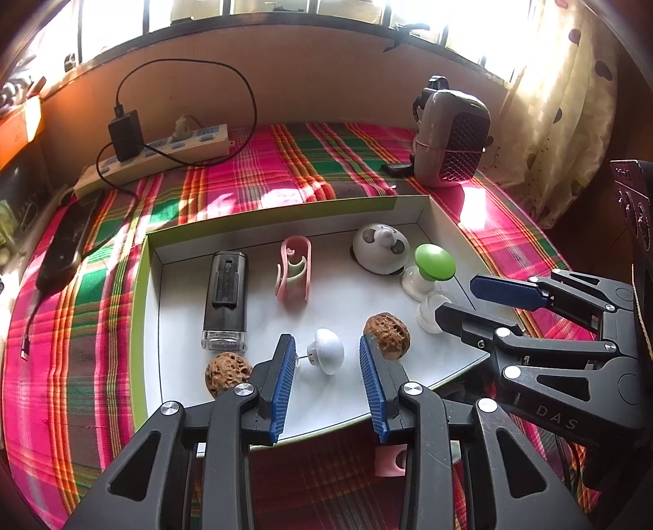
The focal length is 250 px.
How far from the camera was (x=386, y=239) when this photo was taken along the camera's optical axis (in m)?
0.183

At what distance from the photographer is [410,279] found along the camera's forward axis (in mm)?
185

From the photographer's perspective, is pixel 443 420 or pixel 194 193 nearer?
pixel 443 420

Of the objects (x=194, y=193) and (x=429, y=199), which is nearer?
(x=429, y=199)

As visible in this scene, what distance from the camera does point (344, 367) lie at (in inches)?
5.74

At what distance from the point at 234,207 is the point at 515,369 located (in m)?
0.246

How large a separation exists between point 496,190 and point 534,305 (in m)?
0.324

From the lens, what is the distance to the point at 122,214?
0.211 m

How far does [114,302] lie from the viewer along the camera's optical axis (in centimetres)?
14.7

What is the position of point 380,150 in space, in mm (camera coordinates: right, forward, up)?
(85, 354, 199)

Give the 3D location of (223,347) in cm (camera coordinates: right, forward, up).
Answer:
(-6.1, 13.6, -4.2)

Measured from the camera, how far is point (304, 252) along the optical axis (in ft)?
0.581

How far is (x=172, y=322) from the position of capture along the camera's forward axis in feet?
0.478

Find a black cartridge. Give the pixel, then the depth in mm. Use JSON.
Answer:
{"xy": [225, 300], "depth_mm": 138}

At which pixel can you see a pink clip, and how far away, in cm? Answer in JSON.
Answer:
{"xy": [295, 269], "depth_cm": 16.9}

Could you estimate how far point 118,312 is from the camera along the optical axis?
144 mm

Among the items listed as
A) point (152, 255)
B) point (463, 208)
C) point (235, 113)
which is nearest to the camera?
point (152, 255)

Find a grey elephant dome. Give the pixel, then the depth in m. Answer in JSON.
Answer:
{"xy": [380, 249], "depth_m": 0.185}

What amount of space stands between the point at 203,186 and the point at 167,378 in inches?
8.16

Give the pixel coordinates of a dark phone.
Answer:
(65, 249)

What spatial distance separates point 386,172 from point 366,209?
0.454 feet
